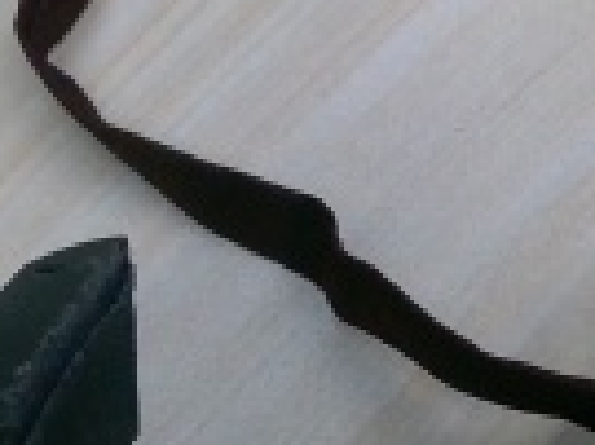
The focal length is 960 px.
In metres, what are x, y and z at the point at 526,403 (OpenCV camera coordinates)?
(0.033, 0.026, 0.138)

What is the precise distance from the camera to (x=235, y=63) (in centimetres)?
17.1

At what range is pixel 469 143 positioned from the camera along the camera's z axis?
0.523ft

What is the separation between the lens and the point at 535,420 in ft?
0.46

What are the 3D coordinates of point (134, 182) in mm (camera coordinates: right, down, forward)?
(-27, -7, 163)

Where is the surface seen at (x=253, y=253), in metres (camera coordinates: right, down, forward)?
(-0.007, 0.005, 0.155)

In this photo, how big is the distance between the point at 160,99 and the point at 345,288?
5.0 centimetres

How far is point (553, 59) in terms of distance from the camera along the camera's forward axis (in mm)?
164

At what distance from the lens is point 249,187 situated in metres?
0.15

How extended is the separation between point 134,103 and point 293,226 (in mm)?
40

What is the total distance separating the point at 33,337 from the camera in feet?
0.27

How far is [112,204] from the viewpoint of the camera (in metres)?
0.16

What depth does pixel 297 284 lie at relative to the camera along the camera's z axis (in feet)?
0.50

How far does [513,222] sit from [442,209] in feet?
0.04

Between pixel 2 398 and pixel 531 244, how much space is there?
9.9 cm

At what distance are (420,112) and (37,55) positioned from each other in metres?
0.07

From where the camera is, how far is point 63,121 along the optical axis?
0.557 feet

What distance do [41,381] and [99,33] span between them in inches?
4.42
